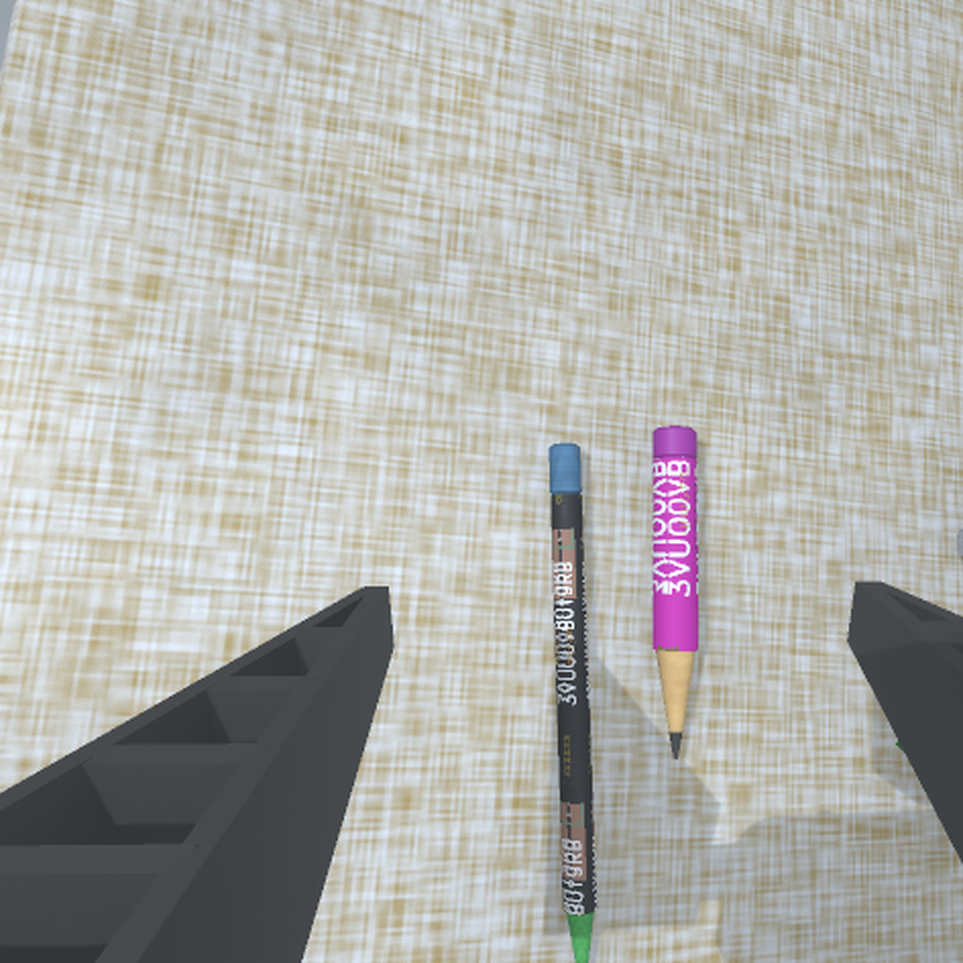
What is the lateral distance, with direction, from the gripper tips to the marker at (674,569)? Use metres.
About 0.022 metres to the right.
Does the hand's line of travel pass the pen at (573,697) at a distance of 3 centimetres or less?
No
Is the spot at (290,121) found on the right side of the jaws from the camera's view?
No
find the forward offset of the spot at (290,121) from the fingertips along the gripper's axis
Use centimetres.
Roughly 11.9 centimetres.
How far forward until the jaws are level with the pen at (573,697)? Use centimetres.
Around 5.5 centimetres forward.
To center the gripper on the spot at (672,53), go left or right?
Right!
